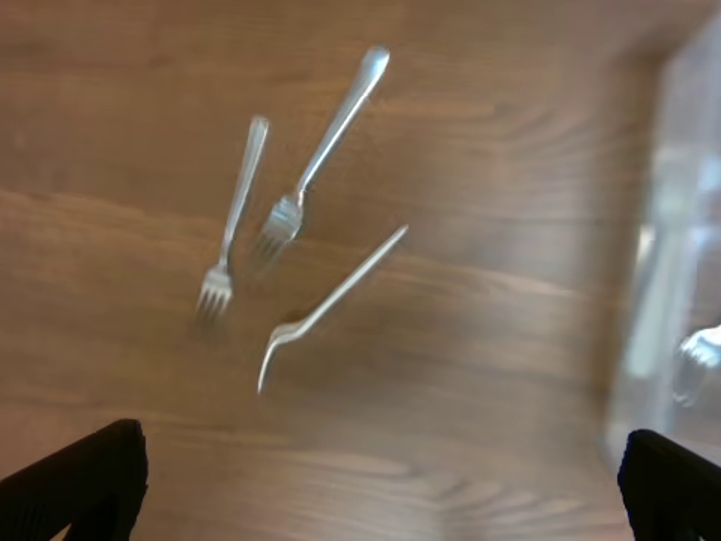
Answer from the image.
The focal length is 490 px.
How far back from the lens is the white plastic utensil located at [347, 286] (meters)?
It's 0.375 m away.
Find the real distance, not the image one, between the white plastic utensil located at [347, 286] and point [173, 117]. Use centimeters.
Around 19.1 cm, point to point.
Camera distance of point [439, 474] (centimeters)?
I'd say 37.2 cm.
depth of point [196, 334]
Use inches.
Maybe 15.6 in.
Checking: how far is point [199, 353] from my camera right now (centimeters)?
Point [199, 353] sits about 39.7 cm away.
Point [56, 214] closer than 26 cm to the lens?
Nope.
